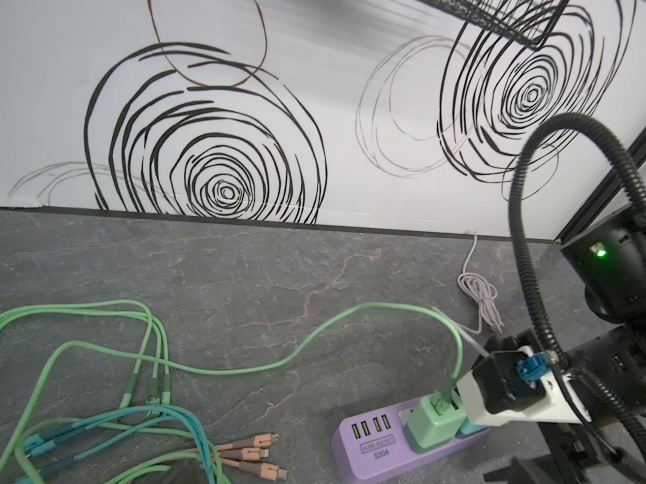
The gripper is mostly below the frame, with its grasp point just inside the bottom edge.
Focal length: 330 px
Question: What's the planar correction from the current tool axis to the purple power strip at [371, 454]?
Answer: The alignment correction needed for the purple power strip at [371, 454] in the tool frame is 1.7 cm right and 15.9 cm down.

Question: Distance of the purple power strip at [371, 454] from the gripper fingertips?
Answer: Close to 20.6 cm.

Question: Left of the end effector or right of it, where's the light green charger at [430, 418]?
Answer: Confirmed: right.

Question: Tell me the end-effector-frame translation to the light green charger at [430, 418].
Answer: You'd move 6.5 cm right, 12.4 cm down and 13.2 cm forward.

